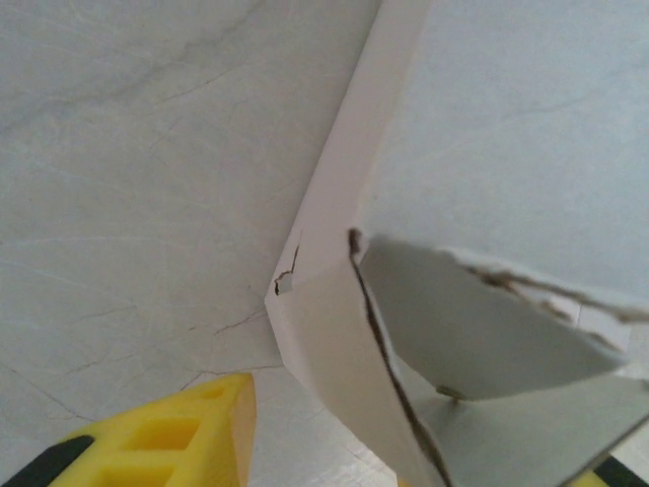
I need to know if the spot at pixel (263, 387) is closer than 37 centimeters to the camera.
Yes
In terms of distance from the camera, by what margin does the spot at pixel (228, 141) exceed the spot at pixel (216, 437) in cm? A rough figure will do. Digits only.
11
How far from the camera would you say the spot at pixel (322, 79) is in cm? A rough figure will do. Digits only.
19
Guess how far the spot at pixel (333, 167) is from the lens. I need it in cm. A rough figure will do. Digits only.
18
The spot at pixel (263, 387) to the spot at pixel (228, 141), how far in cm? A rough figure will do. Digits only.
10
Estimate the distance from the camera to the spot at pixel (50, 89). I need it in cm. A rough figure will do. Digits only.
15
